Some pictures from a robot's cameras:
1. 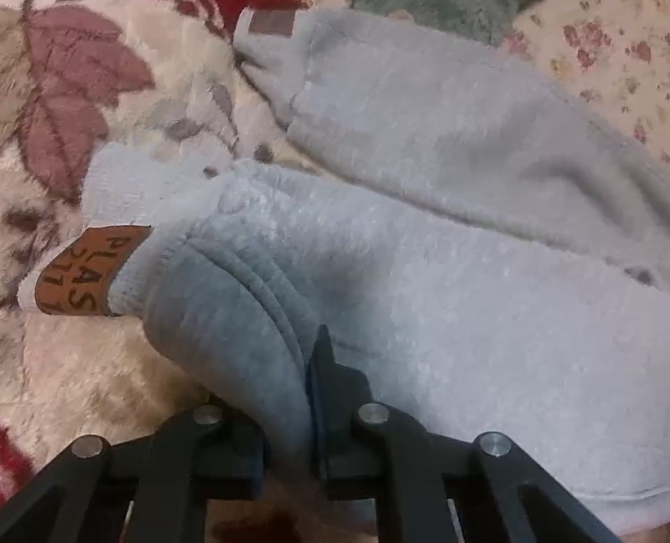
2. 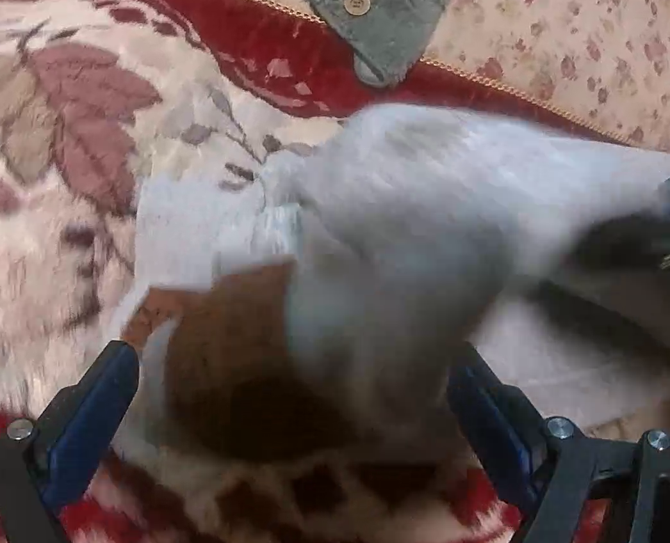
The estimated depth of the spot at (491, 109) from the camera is 39.1cm.
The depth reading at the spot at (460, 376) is 10.8cm.
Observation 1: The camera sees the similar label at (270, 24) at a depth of 26.7cm.
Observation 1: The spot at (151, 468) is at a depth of 6.1cm.
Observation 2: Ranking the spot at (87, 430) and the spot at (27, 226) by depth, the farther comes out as the spot at (27, 226).
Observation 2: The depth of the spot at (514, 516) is 13.0cm.
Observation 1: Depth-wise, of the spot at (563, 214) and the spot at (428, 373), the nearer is the spot at (428, 373).
